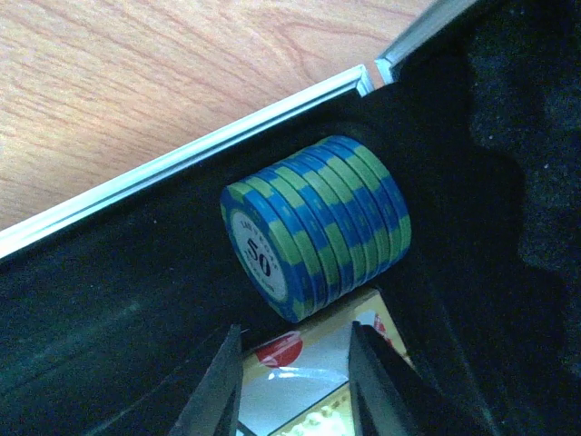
The point at (x=457, y=384) closer than 20 centimetres to the lens?
yes

How far away from the viewer does the point at (x=46, y=17) sit, in centimeters?
10.1 centimetres

Depth to the point at (x=134, y=198), please. Use centimeters.
8.2 centimetres

Quick one: depth of the point at (x=283, y=296), in centimeters?
9.1 centimetres

